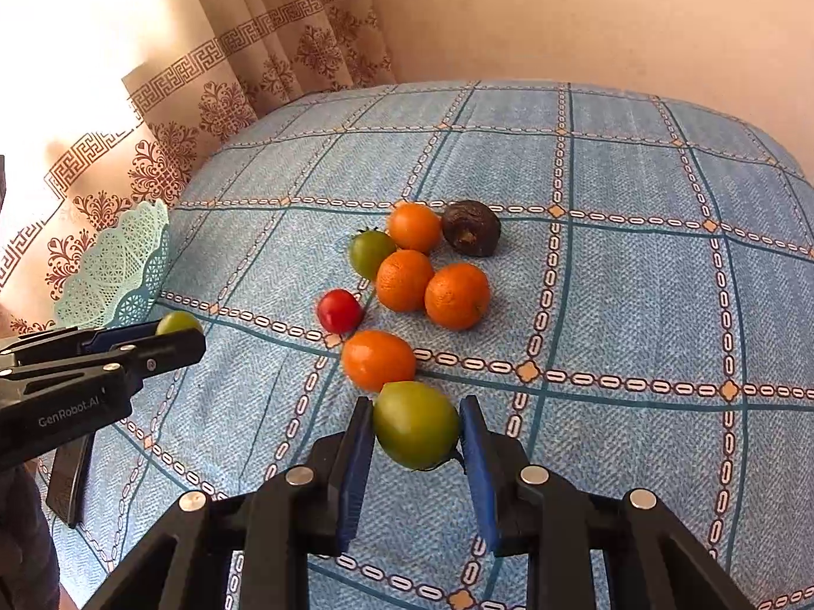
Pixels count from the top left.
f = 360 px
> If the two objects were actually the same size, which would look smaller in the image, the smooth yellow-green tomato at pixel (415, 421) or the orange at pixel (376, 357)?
the orange
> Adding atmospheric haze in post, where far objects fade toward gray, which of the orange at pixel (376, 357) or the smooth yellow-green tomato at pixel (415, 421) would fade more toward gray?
the orange
